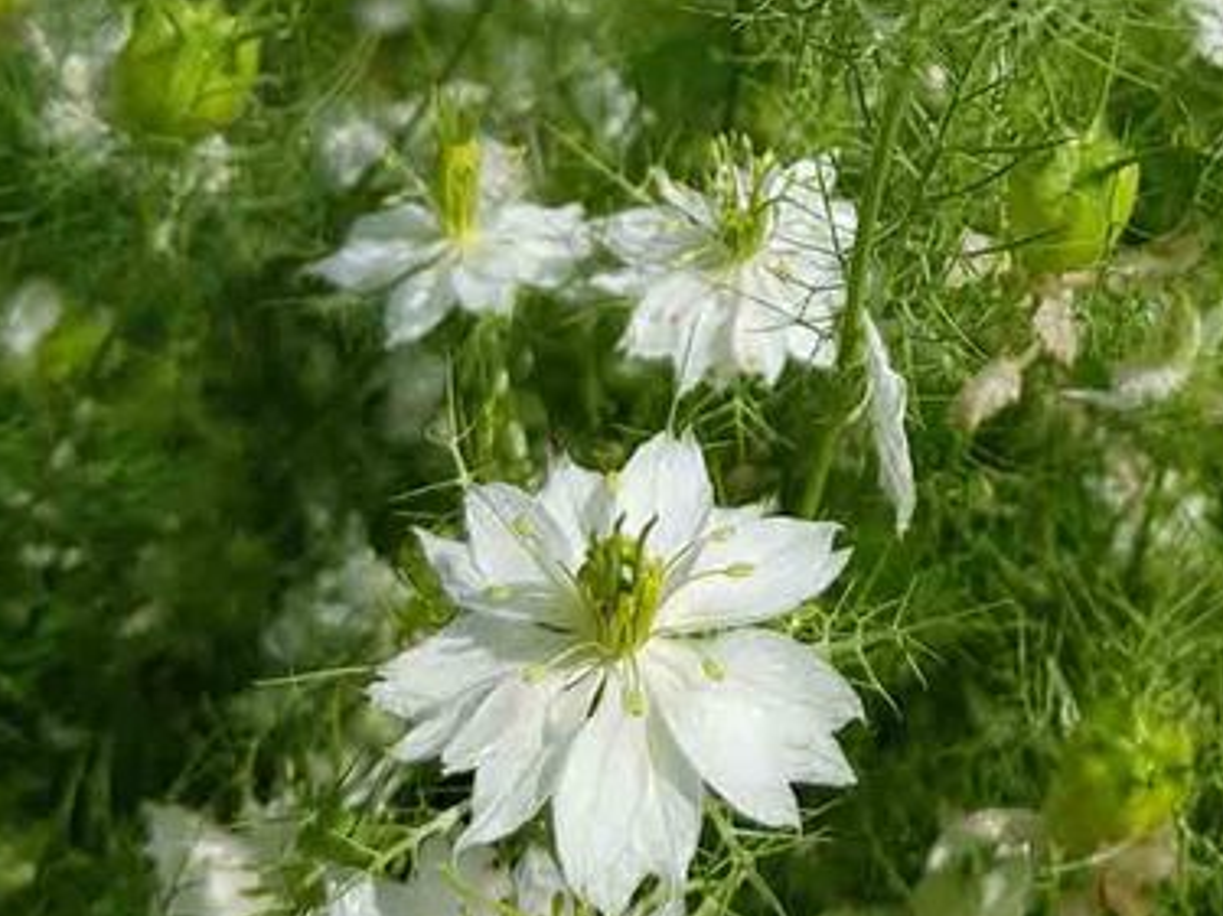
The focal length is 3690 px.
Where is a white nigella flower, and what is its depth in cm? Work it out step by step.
Location: (627, 666)
Edges: (379, 699), (823, 660)
Span in pixels = √((823 - 379)² + (699 - 660)²) = 446 px
True span ≈ 4.1 cm
Depth = focal length · true span / span in pixels = 3690 · 4.1 / 446 = 33.9 cm
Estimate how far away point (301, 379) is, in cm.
48.9
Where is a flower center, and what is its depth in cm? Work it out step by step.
Location: (621, 591)
Edges: (618, 536), (624, 656)
Span in pixels = √((624 - 618)² + (656 - 536)²) = 120 px
True span ≈ 1.1 cm
Depth = focal length · true span / span in pixels = 3690 · 1.1 / 120 = 33.8 cm
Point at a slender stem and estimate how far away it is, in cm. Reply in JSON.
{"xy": [878, 197], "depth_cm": 34.2}
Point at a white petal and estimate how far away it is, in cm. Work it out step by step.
Location: (624, 803)
Edges: (618, 911), (627, 689)
Span in pixels = √((627 - 618)² + (911 - 689)²) = 222 px
True span ≈ 2.0 cm
Depth = focal length · true span / span in pixels = 3690 · 2.0 / 222 = 33.2 cm
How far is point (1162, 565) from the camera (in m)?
0.448
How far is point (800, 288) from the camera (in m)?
0.396
